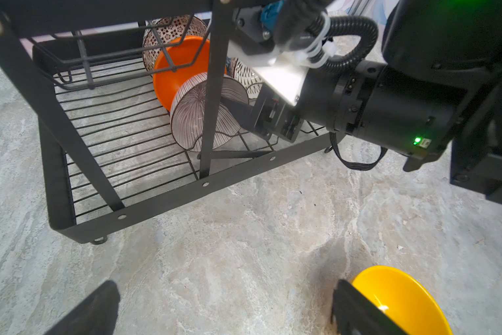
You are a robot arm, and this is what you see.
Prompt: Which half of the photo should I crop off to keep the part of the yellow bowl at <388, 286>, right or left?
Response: Left

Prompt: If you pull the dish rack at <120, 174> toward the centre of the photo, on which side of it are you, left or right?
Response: Right

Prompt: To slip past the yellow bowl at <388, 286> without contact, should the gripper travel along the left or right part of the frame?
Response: Left

